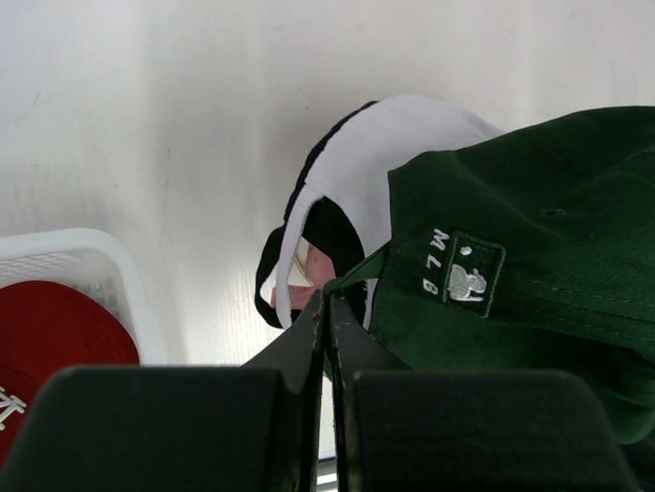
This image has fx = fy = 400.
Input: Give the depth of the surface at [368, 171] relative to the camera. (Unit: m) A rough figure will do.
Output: About 0.20 m from the camera.
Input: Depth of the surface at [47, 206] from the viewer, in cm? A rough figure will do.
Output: Its depth is about 35 cm.
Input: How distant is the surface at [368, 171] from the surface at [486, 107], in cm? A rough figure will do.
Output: Looks like 32 cm.
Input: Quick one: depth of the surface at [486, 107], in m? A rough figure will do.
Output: It's 0.45 m away.
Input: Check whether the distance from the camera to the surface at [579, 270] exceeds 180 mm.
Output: no
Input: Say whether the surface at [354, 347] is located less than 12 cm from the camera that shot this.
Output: yes
